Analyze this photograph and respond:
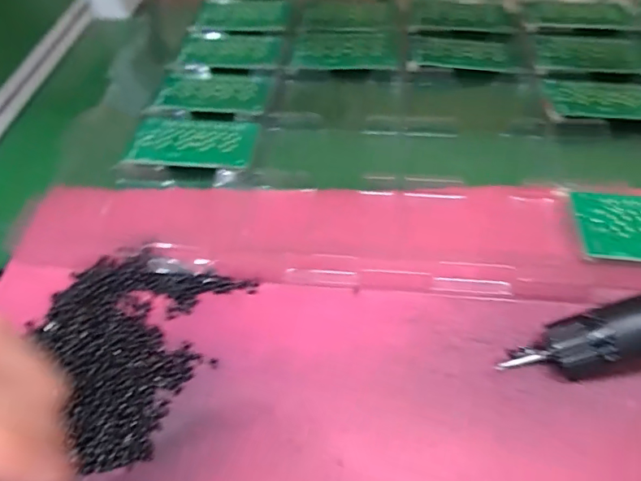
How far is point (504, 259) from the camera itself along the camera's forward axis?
1.078 ft

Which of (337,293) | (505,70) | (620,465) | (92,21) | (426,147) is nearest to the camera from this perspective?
(620,465)

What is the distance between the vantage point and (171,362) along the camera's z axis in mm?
304

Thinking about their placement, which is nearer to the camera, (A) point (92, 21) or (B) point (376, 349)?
(B) point (376, 349)

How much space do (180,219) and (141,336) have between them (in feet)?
0.31

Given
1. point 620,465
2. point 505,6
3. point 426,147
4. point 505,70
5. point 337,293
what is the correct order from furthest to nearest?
point 505,6 > point 505,70 > point 426,147 > point 337,293 > point 620,465

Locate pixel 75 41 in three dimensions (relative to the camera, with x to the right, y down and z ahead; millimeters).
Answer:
(-276, -223, 540)

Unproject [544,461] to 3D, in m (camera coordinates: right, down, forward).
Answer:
(0.121, 0.120, 0.260)

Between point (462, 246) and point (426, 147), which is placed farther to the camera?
point (426, 147)

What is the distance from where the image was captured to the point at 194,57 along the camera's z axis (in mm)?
479

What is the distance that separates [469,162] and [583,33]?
21.4 centimetres

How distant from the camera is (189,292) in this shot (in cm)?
33.2

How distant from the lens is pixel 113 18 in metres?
0.55

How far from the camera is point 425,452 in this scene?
268 mm

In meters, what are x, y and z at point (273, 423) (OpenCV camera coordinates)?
(-0.028, 0.107, 0.281)

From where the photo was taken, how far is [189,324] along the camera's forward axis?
1.053ft

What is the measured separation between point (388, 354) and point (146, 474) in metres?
0.16

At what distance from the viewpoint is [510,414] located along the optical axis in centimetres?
27.6

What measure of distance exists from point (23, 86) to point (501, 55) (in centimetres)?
48.3

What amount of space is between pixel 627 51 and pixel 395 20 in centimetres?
22.1

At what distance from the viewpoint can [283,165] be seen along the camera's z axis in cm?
39.2

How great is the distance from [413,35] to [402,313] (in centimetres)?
30.8
